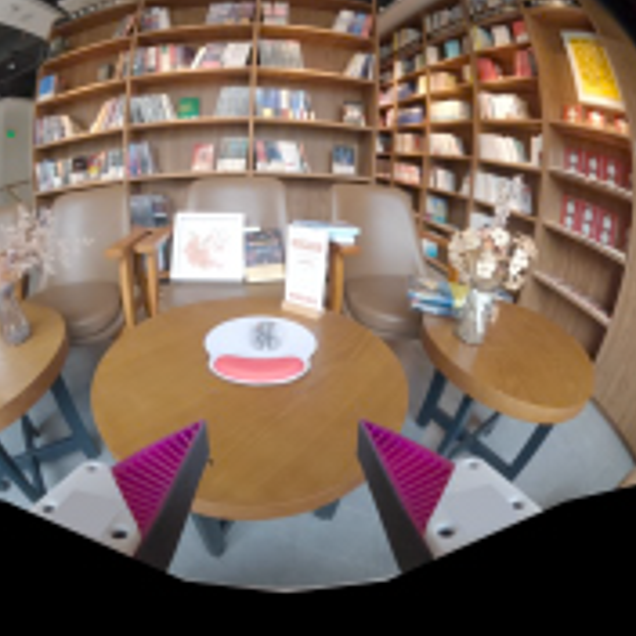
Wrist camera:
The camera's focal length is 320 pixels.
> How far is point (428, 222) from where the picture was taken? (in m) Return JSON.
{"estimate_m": 3.276}
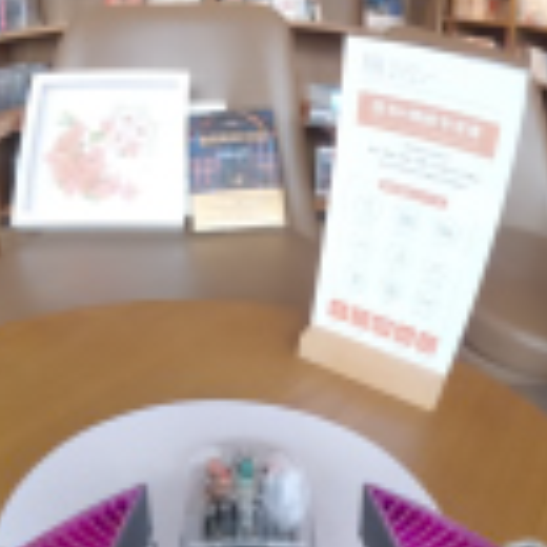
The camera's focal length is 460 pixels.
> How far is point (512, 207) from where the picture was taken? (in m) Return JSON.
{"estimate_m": 0.948}
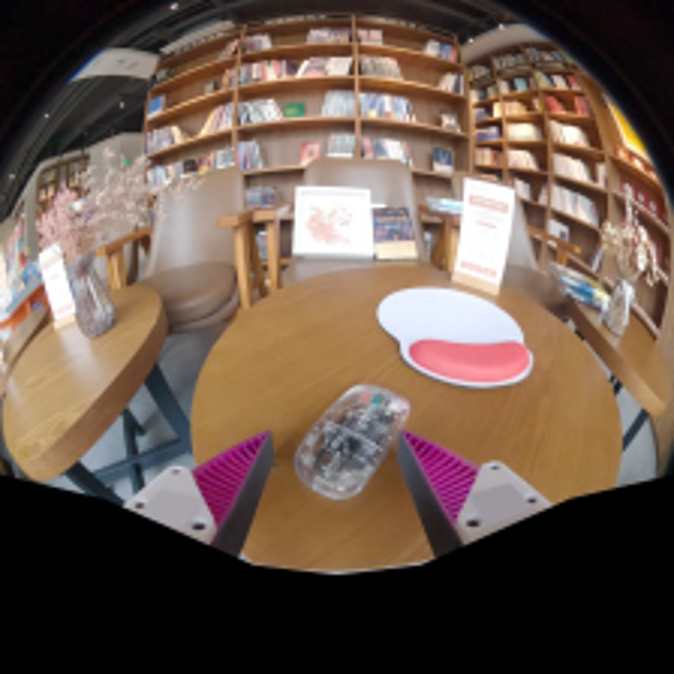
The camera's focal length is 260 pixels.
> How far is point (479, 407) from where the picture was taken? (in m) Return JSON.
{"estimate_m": 0.233}
